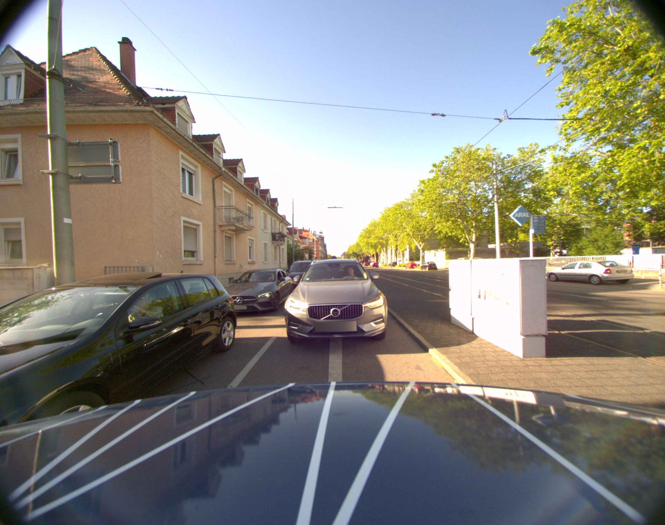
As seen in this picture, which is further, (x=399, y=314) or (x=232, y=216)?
(x=232, y=216)

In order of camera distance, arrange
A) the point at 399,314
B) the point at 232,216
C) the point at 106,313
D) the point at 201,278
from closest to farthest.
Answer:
1. the point at 106,313
2. the point at 399,314
3. the point at 201,278
4. the point at 232,216

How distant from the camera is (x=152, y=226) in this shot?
931cm

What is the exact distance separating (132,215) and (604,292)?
20579 mm

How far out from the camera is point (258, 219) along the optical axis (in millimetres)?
22242

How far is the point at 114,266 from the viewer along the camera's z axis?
364 inches

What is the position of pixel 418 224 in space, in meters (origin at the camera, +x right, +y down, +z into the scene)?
(14.20, -6.71, 39.02)

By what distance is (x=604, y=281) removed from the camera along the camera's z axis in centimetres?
1334

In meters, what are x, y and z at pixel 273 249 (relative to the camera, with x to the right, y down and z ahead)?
(-6.98, -1.76, 27.12)

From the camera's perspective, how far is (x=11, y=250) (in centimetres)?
962

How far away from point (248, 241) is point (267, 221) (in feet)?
20.4

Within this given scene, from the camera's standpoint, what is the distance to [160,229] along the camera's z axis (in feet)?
31.9

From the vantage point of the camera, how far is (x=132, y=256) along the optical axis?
9.25 metres

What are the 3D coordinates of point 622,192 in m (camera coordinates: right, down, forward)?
(16.33, -4.12, 13.22)

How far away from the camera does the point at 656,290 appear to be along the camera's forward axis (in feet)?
37.0

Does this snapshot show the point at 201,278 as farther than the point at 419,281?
No

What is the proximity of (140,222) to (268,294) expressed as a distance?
6340 mm

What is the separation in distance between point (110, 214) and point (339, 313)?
10.8m

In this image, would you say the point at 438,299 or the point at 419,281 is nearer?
the point at 438,299

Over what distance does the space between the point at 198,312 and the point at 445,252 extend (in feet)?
148

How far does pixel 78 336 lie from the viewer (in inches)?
125

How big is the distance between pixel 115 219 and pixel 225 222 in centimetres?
694

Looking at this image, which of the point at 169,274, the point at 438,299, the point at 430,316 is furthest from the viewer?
the point at 169,274
